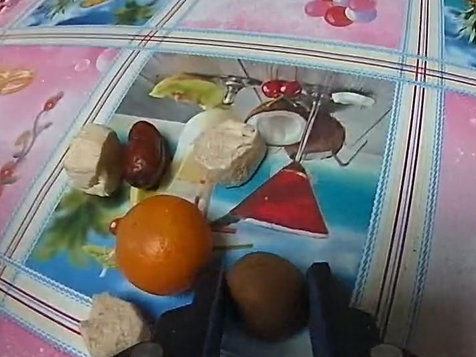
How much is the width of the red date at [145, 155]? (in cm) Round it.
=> around 2 cm
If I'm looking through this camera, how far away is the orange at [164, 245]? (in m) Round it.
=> around 0.12 m
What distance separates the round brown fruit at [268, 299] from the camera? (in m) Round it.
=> around 0.11 m
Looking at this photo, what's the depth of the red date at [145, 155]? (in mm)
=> around 150 mm
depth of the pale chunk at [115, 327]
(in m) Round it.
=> around 0.11 m
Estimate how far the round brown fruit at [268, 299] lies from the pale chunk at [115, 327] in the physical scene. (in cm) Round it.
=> around 5 cm
